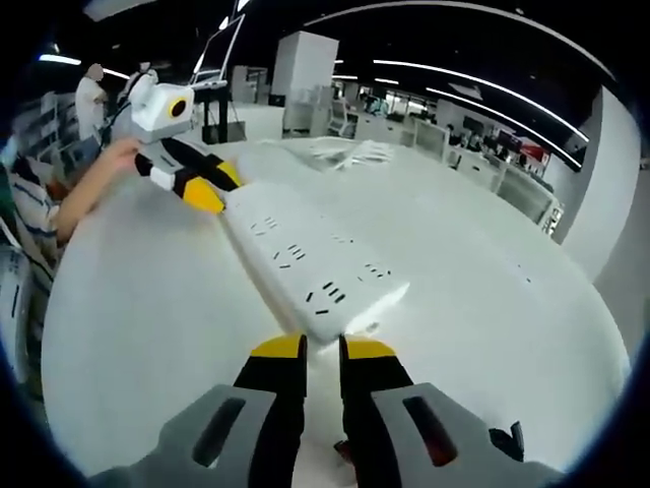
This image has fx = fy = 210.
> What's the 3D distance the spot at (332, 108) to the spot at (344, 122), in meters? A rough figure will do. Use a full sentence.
The direct distance between the spot at (332, 108) and the spot at (344, 122) works out to 0.46 meters.
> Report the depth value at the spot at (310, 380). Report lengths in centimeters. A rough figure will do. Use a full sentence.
The estimated depth of the spot at (310, 380) from the camera is 12 centimeters.
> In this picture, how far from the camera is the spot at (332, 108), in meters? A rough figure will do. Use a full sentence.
From where the picture was taken, the spot at (332, 108) is about 2.99 meters away.
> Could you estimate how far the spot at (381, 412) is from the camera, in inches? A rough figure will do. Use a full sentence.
The estimated depth of the spot at (381, 412) from the camera is 2 inches.
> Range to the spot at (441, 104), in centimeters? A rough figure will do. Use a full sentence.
Relative to the camera, the spot at (441, 104) sits at a depth of 346 centimeters.
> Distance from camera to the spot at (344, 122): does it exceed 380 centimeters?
no
